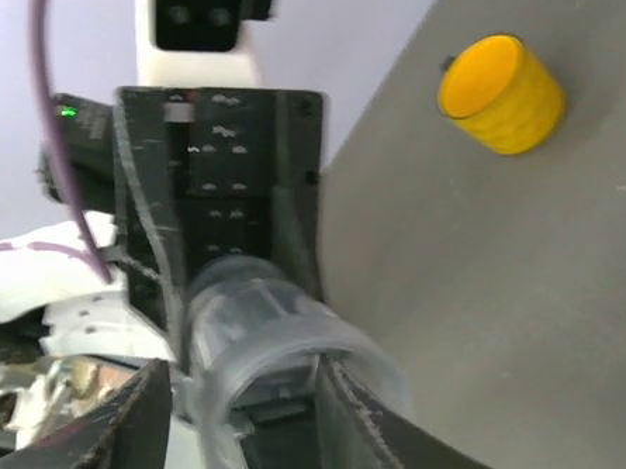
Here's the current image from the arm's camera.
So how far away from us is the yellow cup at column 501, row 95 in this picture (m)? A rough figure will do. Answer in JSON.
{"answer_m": 0.49}
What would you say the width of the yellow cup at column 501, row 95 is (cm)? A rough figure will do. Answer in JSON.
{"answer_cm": 12}
